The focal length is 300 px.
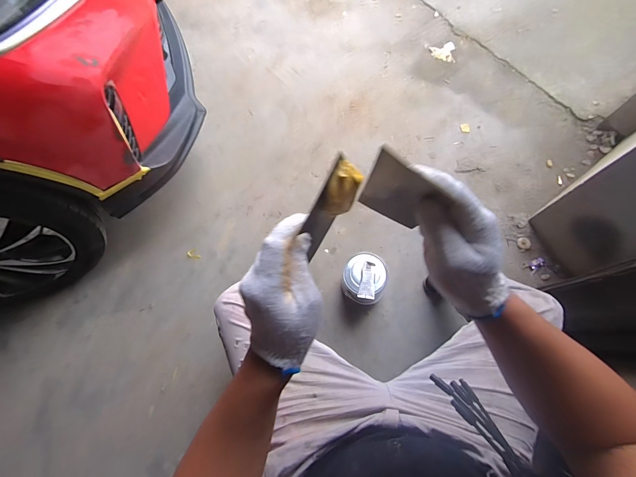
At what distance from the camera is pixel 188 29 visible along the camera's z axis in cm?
178.3

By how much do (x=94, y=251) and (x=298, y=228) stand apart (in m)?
1.15

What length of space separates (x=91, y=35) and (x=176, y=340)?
97.9cm

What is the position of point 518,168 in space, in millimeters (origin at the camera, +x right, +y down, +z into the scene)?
(911, -318, 1343)

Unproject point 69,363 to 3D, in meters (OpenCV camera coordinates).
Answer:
(-0.901, 0.453, 1.072)

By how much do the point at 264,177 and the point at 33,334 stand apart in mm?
1067

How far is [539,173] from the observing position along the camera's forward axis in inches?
51.93

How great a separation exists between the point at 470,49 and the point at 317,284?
1512 mm

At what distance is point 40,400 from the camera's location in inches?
40.12

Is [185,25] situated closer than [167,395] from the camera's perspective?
No

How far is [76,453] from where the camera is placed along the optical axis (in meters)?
0.96

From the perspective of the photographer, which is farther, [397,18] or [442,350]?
[397,18]

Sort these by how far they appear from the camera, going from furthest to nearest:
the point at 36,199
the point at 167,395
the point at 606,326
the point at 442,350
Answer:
the point at 167,395 > the point at 36,199 > the point at 606,326 > the point at 442,350

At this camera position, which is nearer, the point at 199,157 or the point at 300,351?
the point at 300,351

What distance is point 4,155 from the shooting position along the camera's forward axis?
0.69 meters

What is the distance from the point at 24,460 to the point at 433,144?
6.307 feet

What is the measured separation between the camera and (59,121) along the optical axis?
2.339ft

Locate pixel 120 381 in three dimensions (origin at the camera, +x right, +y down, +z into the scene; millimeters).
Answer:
(-700, 509, 1048)

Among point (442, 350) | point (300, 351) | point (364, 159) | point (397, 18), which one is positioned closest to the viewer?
point (300, 351)

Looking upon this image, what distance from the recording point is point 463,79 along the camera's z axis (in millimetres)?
1527

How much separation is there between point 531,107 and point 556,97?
0.15 metres

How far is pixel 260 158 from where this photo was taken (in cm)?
138.1

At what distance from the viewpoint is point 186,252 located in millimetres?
1227
